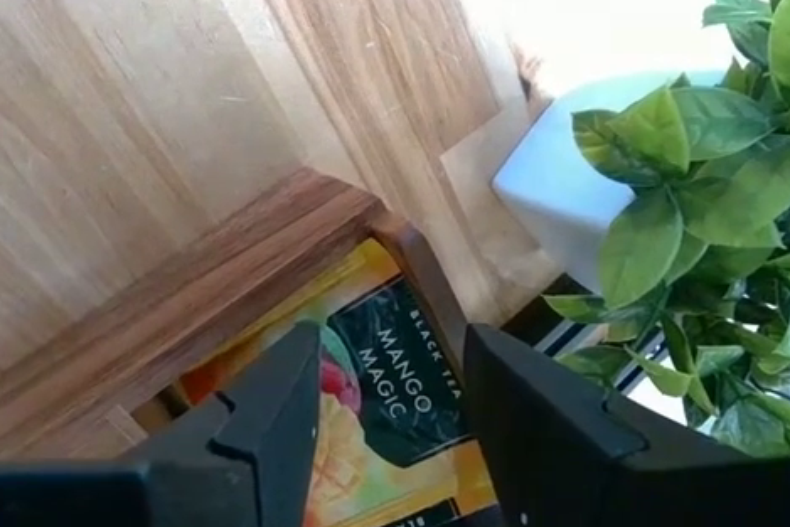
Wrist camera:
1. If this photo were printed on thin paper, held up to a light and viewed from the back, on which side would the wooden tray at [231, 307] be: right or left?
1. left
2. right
2.
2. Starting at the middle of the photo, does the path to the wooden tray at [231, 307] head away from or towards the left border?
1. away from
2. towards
2.
